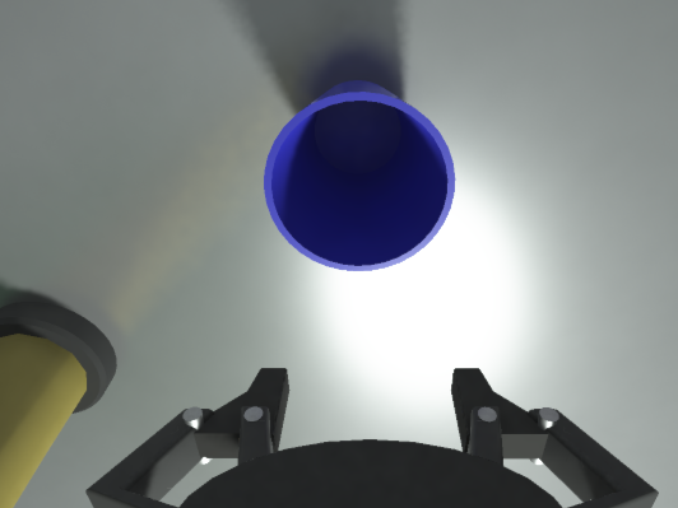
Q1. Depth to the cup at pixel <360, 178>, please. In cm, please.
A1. 26.9 cm

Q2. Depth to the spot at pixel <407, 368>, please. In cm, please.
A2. 35.3 cm

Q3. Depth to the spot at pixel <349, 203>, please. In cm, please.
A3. 24.8 cm

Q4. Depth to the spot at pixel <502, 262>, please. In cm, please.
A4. 30.6 cm

